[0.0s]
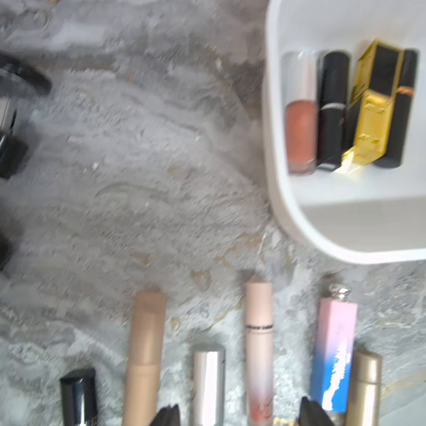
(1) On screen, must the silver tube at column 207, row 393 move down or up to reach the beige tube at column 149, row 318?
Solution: Up
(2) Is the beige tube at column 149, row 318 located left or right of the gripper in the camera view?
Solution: Left
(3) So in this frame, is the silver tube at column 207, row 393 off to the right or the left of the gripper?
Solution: Left
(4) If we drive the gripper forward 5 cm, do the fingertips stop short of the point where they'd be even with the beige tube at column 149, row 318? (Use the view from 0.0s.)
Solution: Yes
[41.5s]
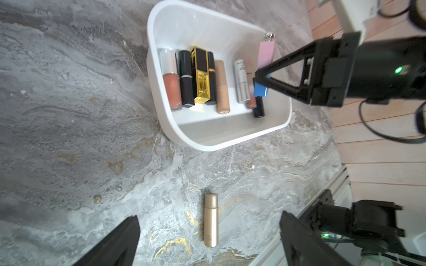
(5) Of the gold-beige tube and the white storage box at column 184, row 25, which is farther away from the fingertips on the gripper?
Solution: The white storage box
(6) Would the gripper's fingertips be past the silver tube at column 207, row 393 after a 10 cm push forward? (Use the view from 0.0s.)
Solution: Yes
